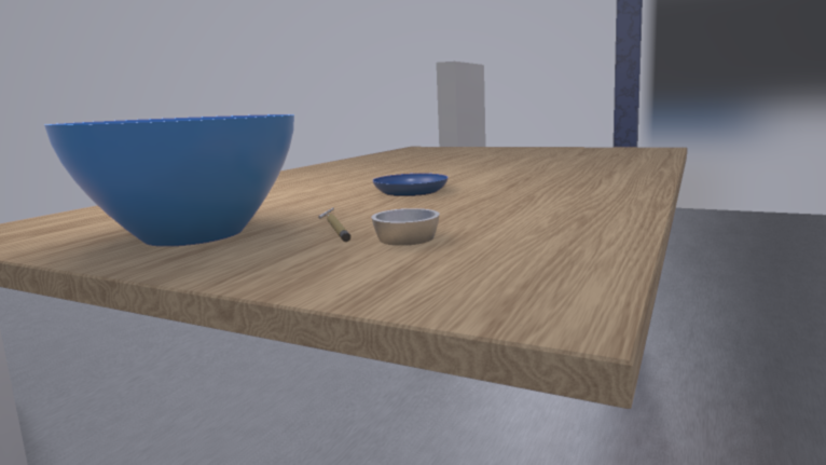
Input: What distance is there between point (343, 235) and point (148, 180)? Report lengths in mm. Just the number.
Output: 195
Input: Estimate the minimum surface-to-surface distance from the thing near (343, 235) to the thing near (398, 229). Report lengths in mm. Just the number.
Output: 27
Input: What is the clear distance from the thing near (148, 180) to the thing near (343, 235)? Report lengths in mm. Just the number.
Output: 75
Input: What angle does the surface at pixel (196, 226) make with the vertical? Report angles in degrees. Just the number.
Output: 38
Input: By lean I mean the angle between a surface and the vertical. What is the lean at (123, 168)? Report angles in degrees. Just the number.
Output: 23
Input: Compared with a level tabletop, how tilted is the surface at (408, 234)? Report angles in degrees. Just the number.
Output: 73
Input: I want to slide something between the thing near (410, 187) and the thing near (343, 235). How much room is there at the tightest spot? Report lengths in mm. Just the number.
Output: 155
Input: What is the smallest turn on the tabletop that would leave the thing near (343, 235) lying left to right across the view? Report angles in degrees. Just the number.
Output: 73
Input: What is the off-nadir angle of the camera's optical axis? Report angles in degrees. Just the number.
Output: 76
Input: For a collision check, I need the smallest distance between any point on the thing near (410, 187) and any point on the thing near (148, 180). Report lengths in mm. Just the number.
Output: 190
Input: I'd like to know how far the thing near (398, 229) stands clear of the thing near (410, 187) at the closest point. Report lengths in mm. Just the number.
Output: 214
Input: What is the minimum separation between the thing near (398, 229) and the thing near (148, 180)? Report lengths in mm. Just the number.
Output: 127
